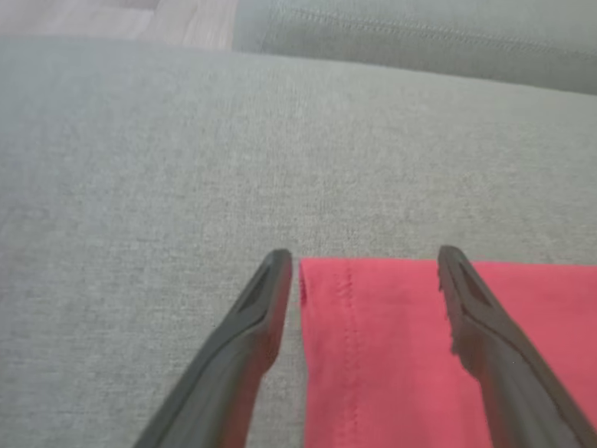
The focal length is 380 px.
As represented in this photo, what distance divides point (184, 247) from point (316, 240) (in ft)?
0.18

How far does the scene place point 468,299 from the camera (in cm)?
7.9

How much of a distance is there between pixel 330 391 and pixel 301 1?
1.297 ft

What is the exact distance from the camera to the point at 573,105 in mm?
246

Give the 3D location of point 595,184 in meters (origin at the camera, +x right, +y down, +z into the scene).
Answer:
(0.171, -0.023, 0.190)

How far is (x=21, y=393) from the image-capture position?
129mm

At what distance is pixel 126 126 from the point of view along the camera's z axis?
208 mm

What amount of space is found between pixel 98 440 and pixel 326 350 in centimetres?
7.3

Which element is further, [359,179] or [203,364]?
[359,179]

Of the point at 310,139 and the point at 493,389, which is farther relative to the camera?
the point at 310,139

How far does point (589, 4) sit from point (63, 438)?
0.65m

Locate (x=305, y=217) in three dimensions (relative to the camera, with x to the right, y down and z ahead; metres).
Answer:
(0.004, -0.003, 0.171)

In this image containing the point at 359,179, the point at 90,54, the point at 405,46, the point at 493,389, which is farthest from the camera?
the point at 405,46

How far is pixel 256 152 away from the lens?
197mm

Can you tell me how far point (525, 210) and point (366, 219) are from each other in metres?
0.08

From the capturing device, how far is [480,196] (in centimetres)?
18.1

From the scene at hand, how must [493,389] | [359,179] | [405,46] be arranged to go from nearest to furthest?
[493,389]
[359,179]
[405,46]

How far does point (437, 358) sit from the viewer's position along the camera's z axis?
0.12 m

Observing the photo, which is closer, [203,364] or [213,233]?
[203,364]

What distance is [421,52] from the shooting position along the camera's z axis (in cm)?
39.4

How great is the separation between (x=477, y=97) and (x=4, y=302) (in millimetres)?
274

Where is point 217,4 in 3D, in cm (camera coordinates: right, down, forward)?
(-21.8, -60.0, 106.0)

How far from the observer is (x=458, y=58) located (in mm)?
396
